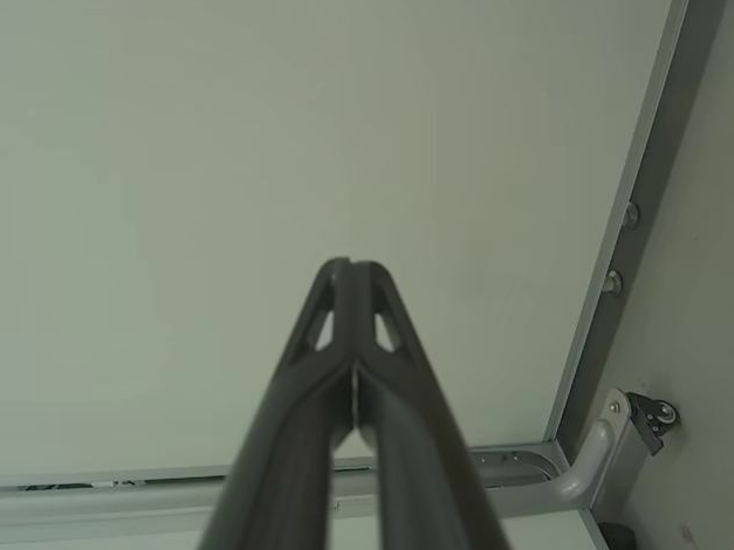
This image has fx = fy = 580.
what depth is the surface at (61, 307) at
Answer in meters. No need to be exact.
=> ~0.70 meters.
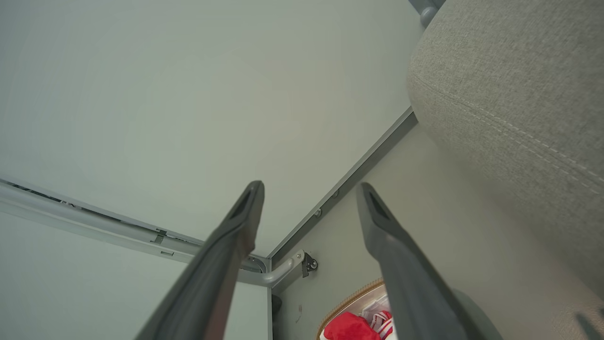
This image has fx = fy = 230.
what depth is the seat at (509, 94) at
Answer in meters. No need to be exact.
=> ~0.18 meters.
